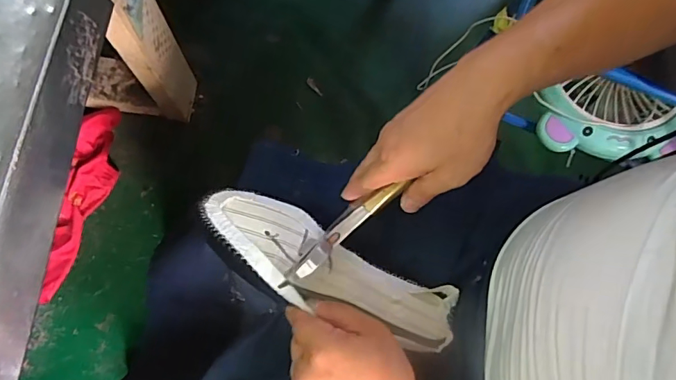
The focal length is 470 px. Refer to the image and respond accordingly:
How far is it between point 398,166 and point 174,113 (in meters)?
0.748

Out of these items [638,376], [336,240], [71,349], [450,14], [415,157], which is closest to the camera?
[638,376]

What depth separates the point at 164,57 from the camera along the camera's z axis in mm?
844

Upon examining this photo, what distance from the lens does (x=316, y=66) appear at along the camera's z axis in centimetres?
111.1

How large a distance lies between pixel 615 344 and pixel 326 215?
0.863 feet

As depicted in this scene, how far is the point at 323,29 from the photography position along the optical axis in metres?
1.155

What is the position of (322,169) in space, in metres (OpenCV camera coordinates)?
(-0.017, -0.023, 0.530)

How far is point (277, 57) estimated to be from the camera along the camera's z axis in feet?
3.574

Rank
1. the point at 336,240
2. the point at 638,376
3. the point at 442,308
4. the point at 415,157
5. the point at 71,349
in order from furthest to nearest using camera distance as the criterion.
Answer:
the point at 71,349 → the point at 442,308 → the point at 336,240 → the point at 415,157 → the point at 638,376

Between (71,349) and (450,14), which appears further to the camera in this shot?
(450,14)

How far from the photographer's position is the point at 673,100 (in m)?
0.620

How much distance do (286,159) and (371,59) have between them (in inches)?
27.14

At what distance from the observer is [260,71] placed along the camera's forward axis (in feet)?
3.515

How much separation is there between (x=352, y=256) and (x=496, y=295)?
0.429 ft

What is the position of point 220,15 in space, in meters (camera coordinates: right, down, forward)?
(-0.267, -0.396, 1.077)

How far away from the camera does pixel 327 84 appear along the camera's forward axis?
111.3cm

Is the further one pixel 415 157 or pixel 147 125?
pixel 147 125

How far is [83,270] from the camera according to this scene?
3.192ft

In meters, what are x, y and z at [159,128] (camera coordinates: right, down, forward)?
(-0.386, -0.133, 1.025)

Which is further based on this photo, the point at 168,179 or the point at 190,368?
the point at 168,179

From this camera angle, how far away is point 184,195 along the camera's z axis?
40.45 inches

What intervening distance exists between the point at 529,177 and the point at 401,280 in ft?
0.653

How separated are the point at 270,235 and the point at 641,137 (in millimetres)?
594
